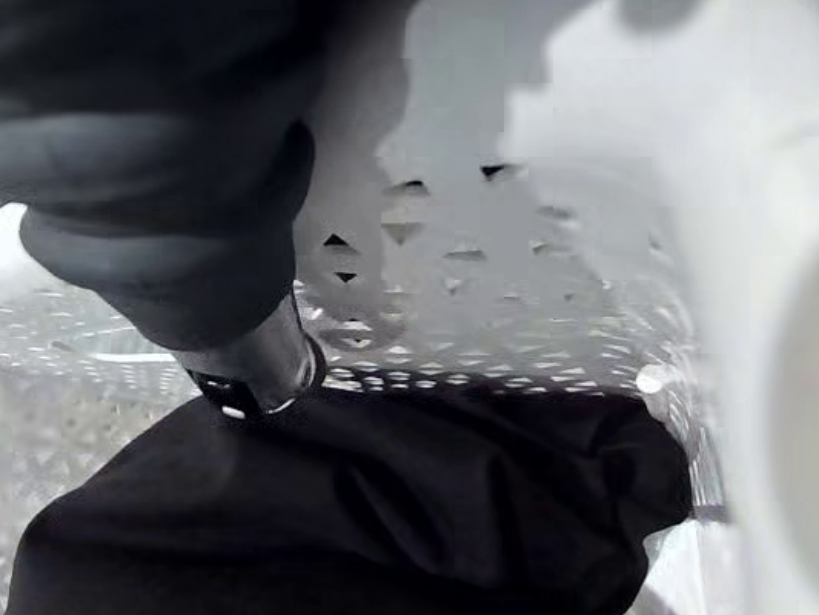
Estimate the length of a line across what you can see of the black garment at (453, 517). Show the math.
Actual size ≈ 22.0 cm
Edges: (37, 517), (684, 517)
Apparent size = 684 - 37 = 647 px
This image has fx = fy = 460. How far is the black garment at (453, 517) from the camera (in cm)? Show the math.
Distance from the camera = focal length * actual size / apparent size = 460 * 22.0 / 647 = 15.6 cm
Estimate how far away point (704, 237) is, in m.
0.06
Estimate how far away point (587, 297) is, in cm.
10.6
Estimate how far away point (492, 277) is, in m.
0.10
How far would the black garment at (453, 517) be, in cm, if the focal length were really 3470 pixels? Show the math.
Distance from the camera = focal length * actual size / apparent size = 3470 * 22.0 / 647 = 118.0 cm
